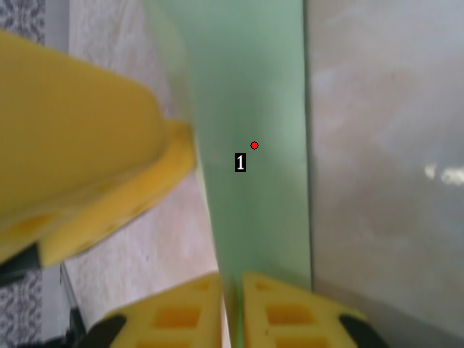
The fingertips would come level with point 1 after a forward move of 0.8in.
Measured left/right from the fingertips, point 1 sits 0.3in right.
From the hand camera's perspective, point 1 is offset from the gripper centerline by 1.6in up.
